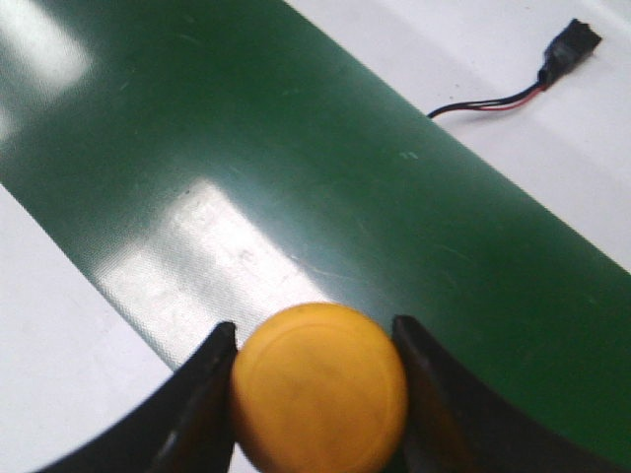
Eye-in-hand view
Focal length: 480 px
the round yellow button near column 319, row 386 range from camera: 9.6cm.
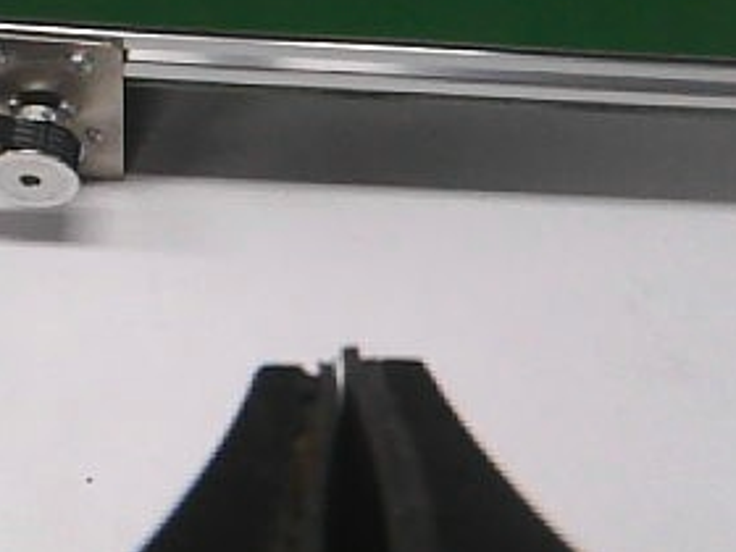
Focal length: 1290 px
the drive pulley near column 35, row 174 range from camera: 37.1cm.
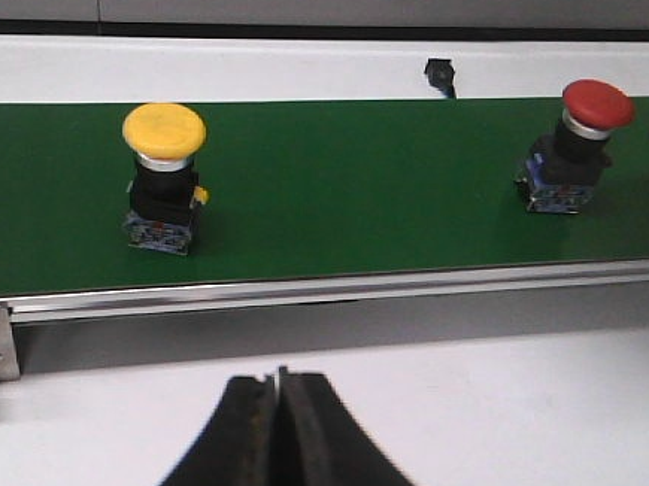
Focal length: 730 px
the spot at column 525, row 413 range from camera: 43.3cm.
